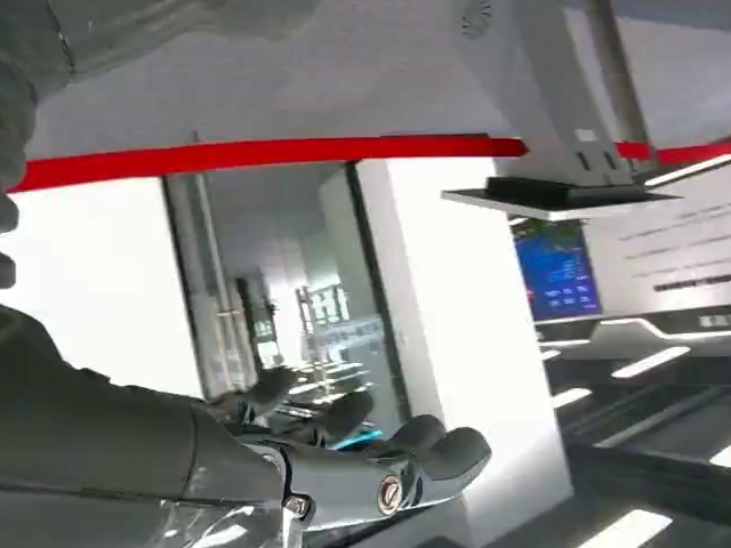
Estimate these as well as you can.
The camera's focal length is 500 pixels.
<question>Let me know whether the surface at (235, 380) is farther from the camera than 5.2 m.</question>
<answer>No</answer>
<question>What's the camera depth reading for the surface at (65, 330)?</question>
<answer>2.37 m</answer>
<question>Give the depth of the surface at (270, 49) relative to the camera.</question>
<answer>2.02 m</answer>
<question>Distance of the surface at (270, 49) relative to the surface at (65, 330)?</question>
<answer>1.65 m</answer>
